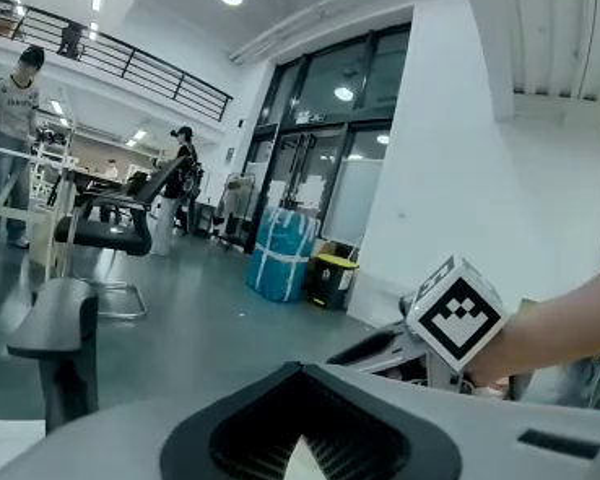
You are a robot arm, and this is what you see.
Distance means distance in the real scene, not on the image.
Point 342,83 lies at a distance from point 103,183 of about 3.99 m.
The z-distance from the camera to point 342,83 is 3.93 m.
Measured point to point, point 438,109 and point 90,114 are 7.44 m apart.
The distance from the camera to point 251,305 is 2.11 m.
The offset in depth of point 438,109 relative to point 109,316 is 1.24 m.
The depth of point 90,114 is 4.70 m.
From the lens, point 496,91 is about 1.61 m away.
